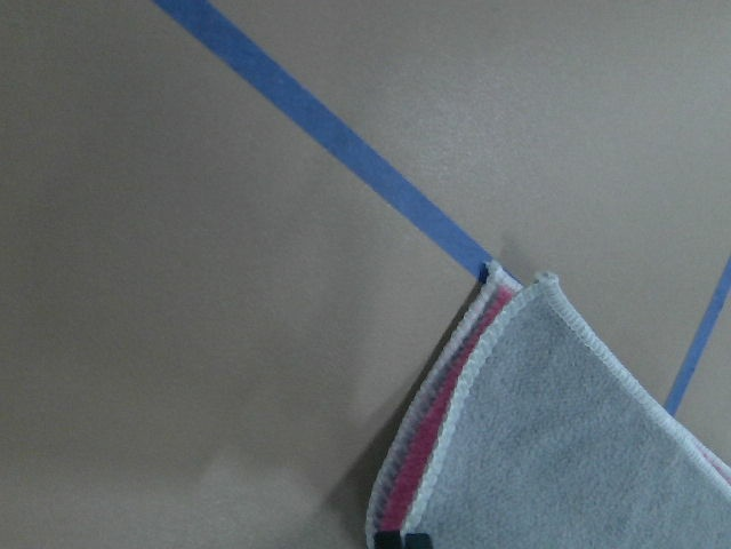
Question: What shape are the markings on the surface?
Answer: Long, straight, narrow strips

Question: distance between point column 474, row 208 and the towel near column 560, row 435? Round it.
Answer: 4 inches.

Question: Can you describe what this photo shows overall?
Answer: A grey cloth with pale stitched edges lies folded at the lower right, with a pink layer showing along its side. It rests on a plain, dull beige-grey surface marked with blue lines. The lighting is dim, and a small dark object is just visible at the bottom edge.

